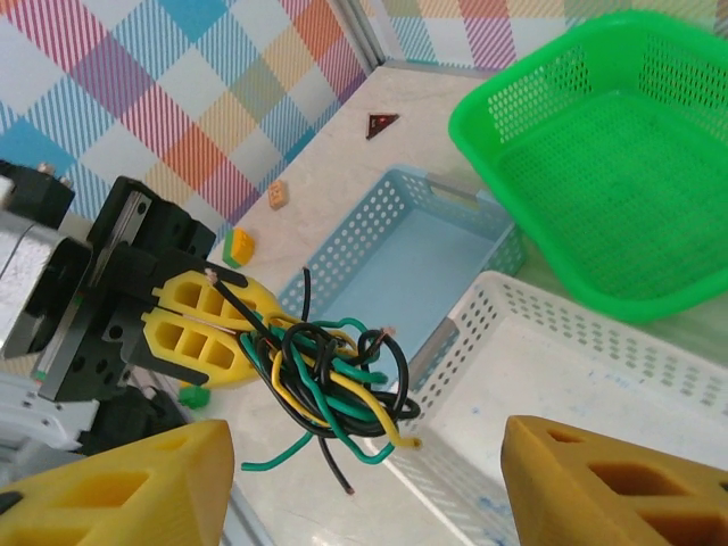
Which is closer to where the photo was taken from, the surface at (x=367, y=297) or the surface at (x=117, y=247)?
the surface at (x=117, y=247)
Please give distance of the surface at (x=300, y=25) from the surface at (x=269, y=371). Use inches.
33 inches
Report the point-to-point distance between the surface at (x=117, y=247) and the surface at (x=367, y=297). Use inches.
17 inches
Could you estimate how far the surface at (x=300, y=25) is from the camera (inches)?
33 inches
